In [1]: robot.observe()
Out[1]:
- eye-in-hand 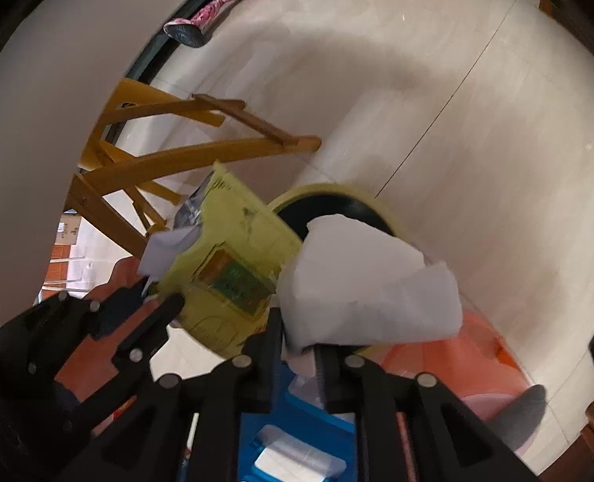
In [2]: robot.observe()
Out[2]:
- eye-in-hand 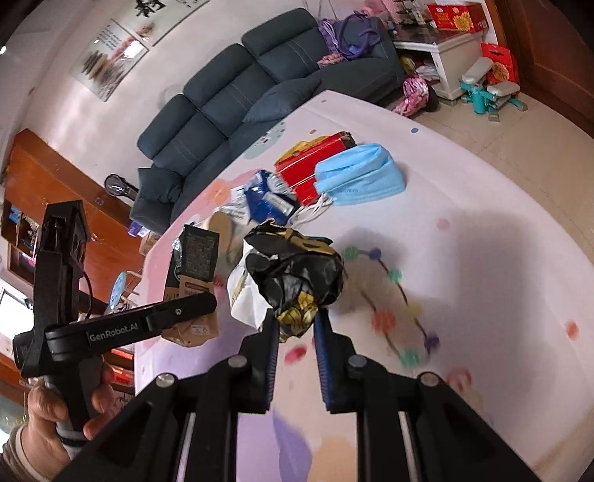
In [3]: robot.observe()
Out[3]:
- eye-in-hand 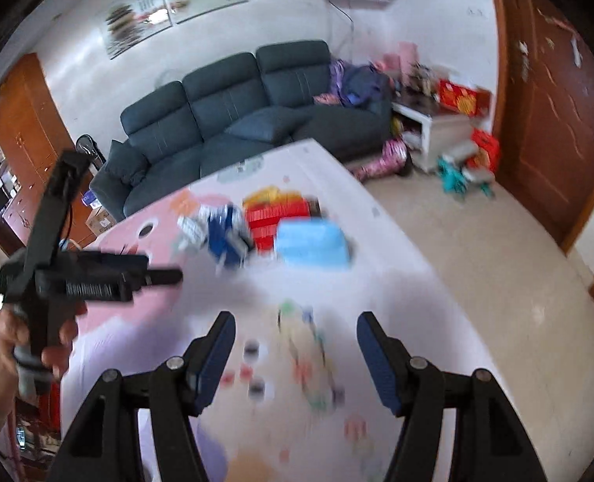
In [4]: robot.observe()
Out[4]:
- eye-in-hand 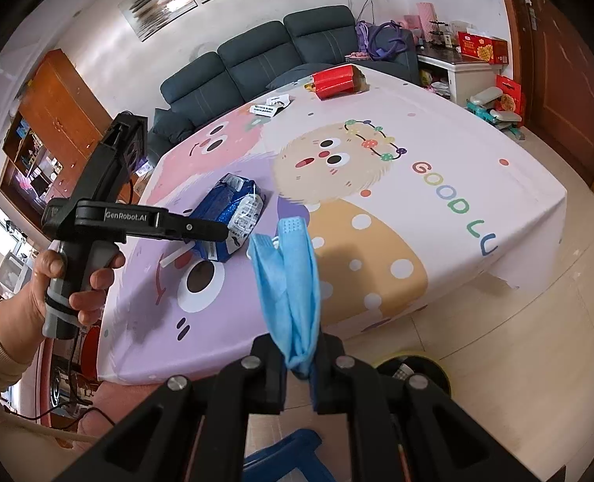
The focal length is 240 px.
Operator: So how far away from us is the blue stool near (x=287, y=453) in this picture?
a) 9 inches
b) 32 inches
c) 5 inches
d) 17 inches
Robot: d)
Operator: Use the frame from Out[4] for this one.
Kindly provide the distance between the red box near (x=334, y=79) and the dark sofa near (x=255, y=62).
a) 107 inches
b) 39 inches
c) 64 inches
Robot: c)
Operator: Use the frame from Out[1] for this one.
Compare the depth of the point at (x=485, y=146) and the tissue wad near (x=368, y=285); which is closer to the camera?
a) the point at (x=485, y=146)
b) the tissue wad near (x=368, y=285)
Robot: b)
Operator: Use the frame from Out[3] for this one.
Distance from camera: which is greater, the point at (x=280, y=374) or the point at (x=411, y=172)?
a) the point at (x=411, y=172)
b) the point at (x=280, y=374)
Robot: a)
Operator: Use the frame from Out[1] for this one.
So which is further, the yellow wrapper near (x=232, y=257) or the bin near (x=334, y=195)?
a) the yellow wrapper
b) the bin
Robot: b)
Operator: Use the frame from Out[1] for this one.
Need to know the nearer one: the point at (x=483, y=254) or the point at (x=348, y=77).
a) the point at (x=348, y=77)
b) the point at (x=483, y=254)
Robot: b)
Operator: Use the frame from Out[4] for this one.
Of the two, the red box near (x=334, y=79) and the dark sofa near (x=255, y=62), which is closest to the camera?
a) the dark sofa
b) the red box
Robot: b)
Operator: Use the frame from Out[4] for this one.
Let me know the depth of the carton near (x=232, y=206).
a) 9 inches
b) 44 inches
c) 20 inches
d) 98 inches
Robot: a)
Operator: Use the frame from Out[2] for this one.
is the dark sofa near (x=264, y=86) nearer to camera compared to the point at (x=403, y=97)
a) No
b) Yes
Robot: a)
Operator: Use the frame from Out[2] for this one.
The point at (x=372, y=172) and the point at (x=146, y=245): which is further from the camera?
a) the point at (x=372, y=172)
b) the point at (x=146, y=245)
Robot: b)
